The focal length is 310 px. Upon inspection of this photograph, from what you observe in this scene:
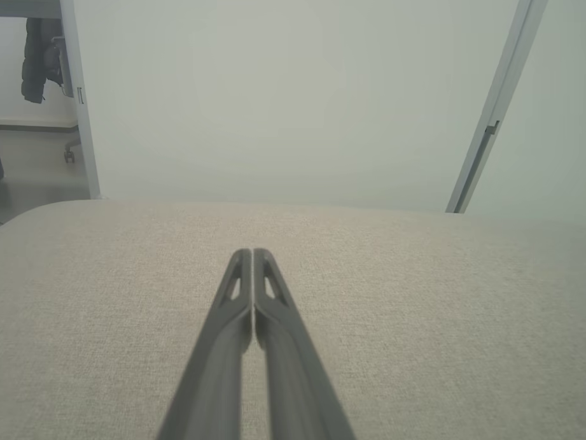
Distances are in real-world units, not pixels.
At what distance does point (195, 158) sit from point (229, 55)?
0.253 m

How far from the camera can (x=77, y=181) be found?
1709 mm

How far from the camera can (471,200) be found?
0.953 meters

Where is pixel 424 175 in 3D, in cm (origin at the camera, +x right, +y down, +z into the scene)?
(35.6, -12.2, 90.3)

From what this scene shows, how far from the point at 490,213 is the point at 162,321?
1.003 meters

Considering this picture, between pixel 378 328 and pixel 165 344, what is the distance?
18.2 centimetres

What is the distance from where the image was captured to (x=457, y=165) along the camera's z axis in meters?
0.904

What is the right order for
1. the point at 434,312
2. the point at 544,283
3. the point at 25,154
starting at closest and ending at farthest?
the point at 434,312 < the point at 544,283 < the point at 25,154

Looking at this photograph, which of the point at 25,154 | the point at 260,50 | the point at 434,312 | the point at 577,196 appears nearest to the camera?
the point at 434,312

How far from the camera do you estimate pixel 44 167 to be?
1.832 m

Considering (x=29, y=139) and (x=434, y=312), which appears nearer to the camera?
(x=434, y=312)

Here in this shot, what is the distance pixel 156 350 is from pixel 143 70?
2.268 feet

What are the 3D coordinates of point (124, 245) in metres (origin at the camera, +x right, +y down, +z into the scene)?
(-0.199, 0.030, 0.347)

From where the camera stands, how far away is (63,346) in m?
0.213

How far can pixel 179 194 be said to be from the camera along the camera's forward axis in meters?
0.821

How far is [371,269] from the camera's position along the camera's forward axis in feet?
1.198

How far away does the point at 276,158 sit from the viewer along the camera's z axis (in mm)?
825

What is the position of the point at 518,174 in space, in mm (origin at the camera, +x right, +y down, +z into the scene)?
(630, -126, 939)

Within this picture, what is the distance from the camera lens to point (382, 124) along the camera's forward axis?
82.9 centimetres

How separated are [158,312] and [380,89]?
0.743 metres

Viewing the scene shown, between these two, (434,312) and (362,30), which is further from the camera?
(362,30)

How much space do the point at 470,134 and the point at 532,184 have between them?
0.265 metres

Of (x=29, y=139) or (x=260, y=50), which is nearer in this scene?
(x=260, y=50)
